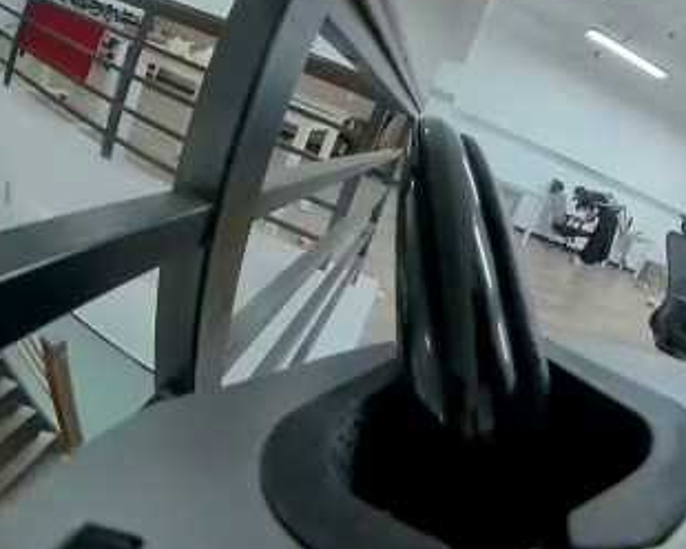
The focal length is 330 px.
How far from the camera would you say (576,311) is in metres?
2.490

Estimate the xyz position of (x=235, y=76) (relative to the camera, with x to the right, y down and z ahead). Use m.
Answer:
(-0.070, -0.109, 0.183)

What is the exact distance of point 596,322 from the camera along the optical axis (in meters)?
2.323

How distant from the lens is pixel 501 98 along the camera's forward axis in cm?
414.5

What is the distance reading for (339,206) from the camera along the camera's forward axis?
5.171 feet

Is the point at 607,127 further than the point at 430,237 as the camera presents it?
Yes

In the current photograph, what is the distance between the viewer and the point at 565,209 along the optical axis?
14.536 ft

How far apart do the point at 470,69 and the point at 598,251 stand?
11.041 feet

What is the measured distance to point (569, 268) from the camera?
3.782m

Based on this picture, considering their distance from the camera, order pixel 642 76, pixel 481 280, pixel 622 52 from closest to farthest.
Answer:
pixel 481 280
pixel 622 52
pixel 642 76

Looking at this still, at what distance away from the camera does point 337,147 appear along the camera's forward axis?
4.948 meters

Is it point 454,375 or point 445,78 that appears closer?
point 454,375

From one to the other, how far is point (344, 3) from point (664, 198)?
260.46 inches

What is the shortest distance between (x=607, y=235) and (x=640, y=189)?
1.701 m

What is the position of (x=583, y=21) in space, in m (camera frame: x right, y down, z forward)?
(3.028, -3.363, 2.796)

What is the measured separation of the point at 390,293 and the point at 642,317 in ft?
9.420

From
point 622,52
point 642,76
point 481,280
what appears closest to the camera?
point 481,280

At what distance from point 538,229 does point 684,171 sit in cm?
303.0

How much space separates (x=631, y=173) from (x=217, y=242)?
617.4 cm

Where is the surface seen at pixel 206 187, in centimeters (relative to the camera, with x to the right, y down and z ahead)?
(-8.7, -5.0, 21.6)

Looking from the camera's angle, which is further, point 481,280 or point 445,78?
point 445,78

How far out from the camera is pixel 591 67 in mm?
3437

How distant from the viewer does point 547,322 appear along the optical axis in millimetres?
2159
